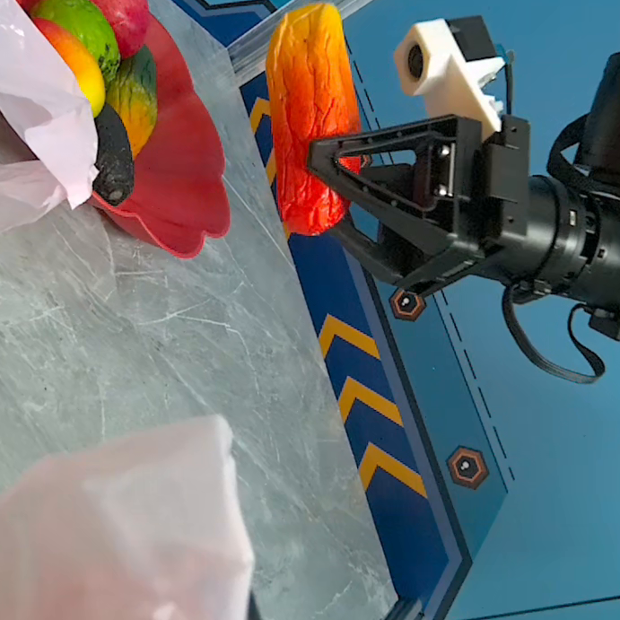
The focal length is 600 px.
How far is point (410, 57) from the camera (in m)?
0.37
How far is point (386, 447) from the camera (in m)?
0.77
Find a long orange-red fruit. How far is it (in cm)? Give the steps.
Pixel: (311, 120)
Edges: (313, 5), (315, 235)
Size in the image = sqrt((315 - 313)^2 + (235 - 5)^2) = 230 px
Actual size ≈ 11.7 cm
Distance = focal length * actual size / size in the image = 600 * 11.7 / 230 = 30.5 cm
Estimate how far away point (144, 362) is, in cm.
44.5
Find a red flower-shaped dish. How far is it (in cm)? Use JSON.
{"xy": [184, 168], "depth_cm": 55.2}
